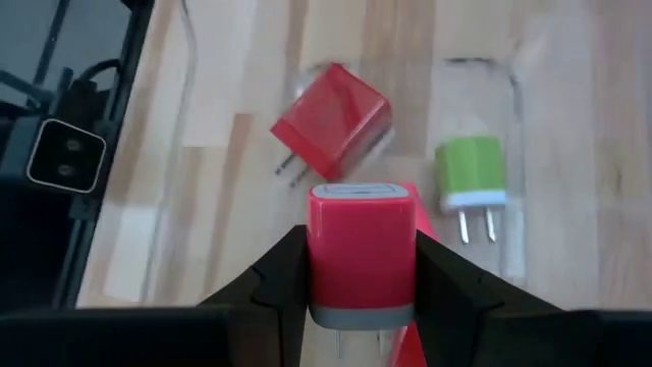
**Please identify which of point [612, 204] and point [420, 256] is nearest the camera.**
Point [420, 256] is nearer the lens.

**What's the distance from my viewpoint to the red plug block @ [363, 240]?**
About 77mm from the camera.

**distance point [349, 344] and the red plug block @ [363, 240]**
Close to 130mm.

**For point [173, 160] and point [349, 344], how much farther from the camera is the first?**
Depth difference is 56mm.

